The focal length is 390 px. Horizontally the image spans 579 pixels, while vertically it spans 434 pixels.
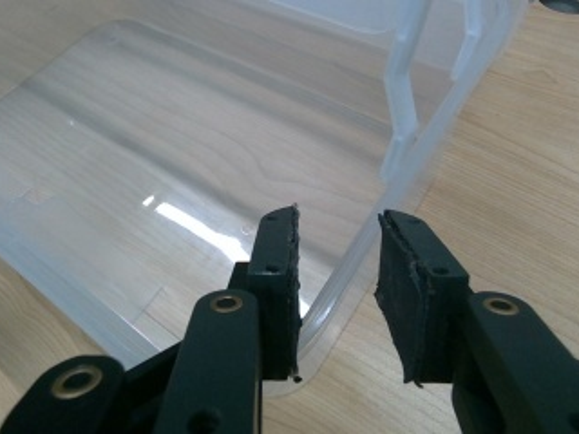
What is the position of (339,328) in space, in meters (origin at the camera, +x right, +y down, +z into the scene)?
(0.024, 0.054, 0.191)

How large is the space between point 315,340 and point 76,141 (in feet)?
0.694

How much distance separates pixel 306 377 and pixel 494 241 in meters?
0.120

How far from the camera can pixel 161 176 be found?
251mm

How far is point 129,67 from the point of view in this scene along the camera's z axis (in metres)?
0.307

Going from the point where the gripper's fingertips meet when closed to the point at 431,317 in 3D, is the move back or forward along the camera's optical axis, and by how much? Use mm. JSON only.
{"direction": "back", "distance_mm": 38}

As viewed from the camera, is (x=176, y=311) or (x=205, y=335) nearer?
(x=205, y=335)

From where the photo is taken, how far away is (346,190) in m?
0.229

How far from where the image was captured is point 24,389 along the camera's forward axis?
0.196 metres

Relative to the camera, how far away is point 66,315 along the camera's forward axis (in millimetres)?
212

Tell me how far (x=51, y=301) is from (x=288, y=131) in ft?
0.554

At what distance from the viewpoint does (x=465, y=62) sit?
0.263 m

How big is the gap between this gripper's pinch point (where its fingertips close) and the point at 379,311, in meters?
0.095

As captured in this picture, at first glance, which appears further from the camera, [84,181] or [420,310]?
[84,181]

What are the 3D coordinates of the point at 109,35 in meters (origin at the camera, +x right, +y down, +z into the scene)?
(-0.150, -0.152, 0.332)

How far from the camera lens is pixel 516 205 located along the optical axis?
212 mm

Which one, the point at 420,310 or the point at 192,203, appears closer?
the point at 420,310

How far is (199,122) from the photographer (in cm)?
27.0

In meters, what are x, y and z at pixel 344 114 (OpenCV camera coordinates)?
(0.037, -0.068, 0.258)

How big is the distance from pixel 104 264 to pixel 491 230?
0.702 ft

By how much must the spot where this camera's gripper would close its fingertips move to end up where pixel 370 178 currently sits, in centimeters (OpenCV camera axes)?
(3.5, -3.0, 12.0)

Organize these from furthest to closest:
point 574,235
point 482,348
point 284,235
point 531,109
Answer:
point 531,109
point 574,235
point 284,235
point 482,348

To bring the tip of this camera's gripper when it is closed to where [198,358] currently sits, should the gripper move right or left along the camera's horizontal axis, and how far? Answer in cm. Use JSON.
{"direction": "left", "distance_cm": 2.7}

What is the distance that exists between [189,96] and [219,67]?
0.034m

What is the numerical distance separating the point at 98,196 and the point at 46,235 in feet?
0.122

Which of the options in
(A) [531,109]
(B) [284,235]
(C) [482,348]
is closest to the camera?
(C) [482,348]

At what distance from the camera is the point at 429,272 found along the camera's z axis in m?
0.074
